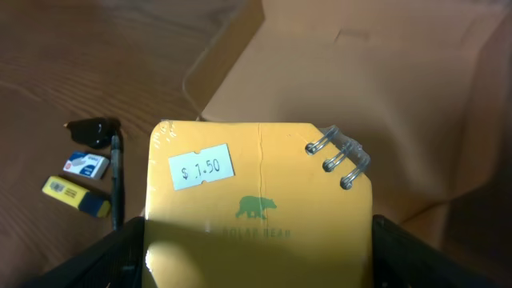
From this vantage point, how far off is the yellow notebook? 8.5 centimetres
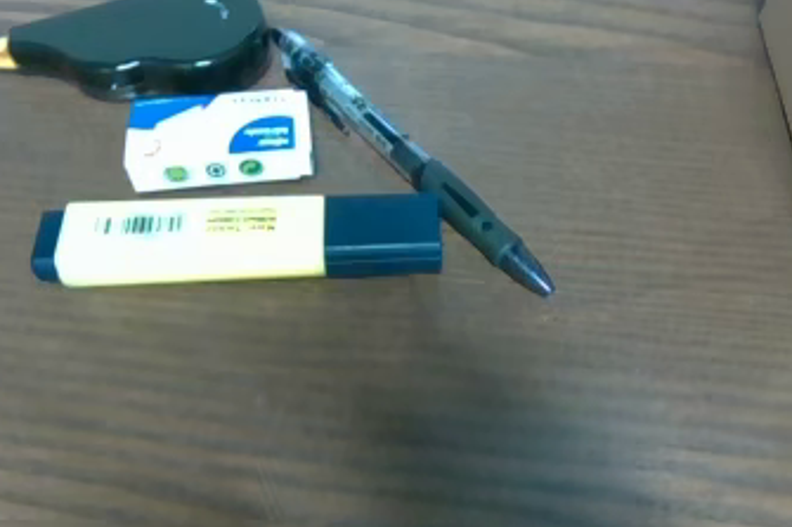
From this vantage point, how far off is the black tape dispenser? 25.3 centimetres
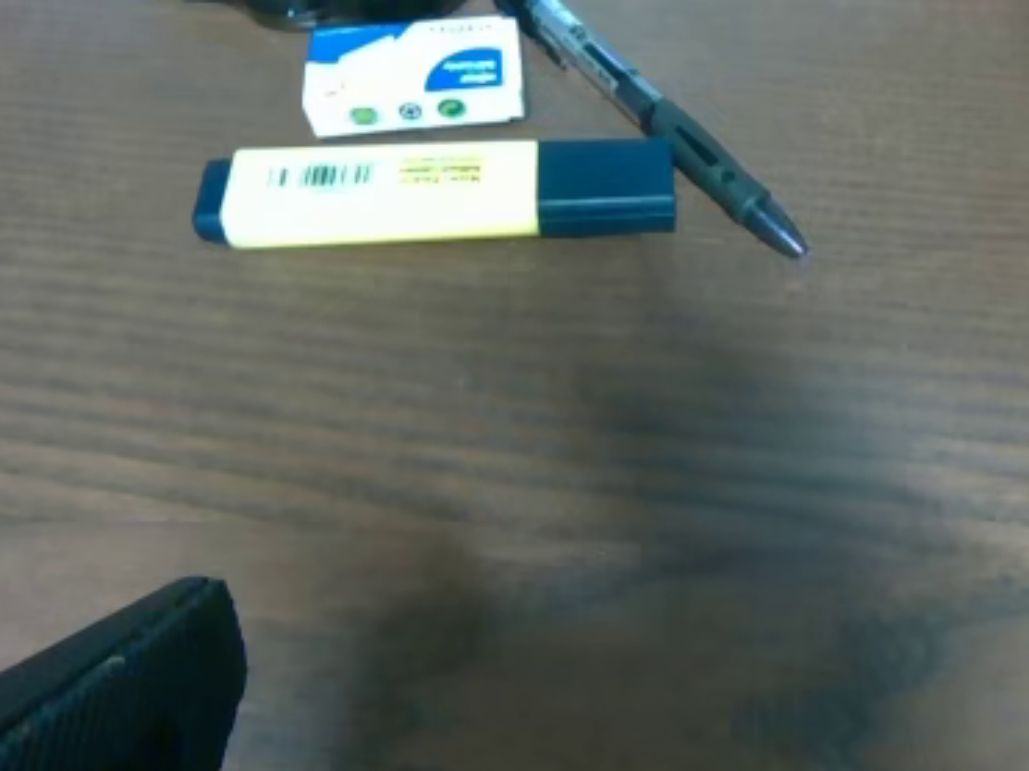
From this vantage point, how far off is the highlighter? 21.5 centimetres
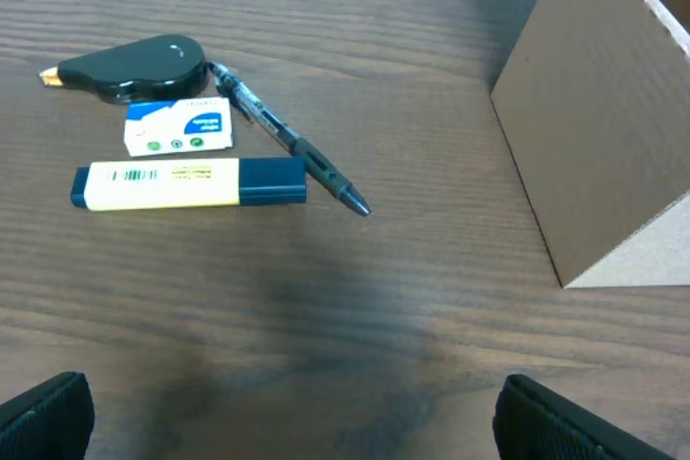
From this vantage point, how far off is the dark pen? 25.9 centimetres
